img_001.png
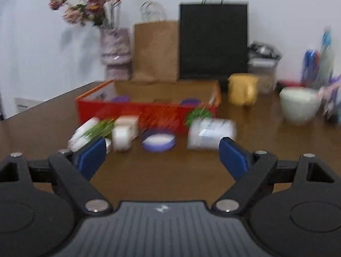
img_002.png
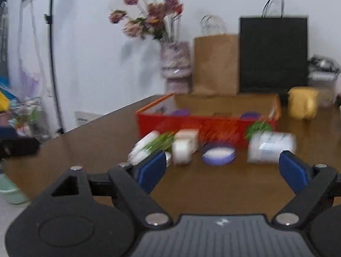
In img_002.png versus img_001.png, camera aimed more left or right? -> left
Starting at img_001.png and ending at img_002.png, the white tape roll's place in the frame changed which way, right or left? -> right
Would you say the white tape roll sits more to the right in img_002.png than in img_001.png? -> yes
